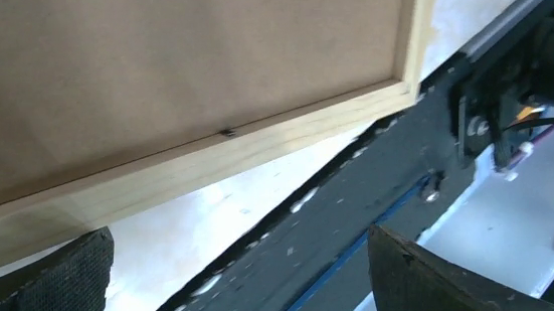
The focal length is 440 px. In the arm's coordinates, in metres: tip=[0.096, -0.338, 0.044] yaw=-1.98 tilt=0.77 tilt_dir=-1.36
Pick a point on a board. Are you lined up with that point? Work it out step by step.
Board: at (53, 80)
Going straight down, the gripper lands at: (188, 199)
Error right in the image ≈ -0.045 m
Error up in the image ≈ 0.056 m
Image right, in the arm's axes = (cos(yaw), sin(yaw)) = (cos(-1.98), sin(-1.98)) = (-0.398, -0.917)
Image up, in the arm's axes = (-sin(yaw), cos(yaw)) = (0.917, -0.398)
Move = error right * image right + error up * image up = -0.045 * (-0.398, -0.917) + 0.056 * (0.917, -0.398) = (0.069, 0.019) m
Target = tip + move = (0.096, -0.338) + (0.069, 0.019) = (0.165, -0.319) m
Distance to move = sqrt(0.069^2 + 0.019^2) = 0.072 m
Lined up (within 0.02 m)? 0.072 >= 0.02, so no
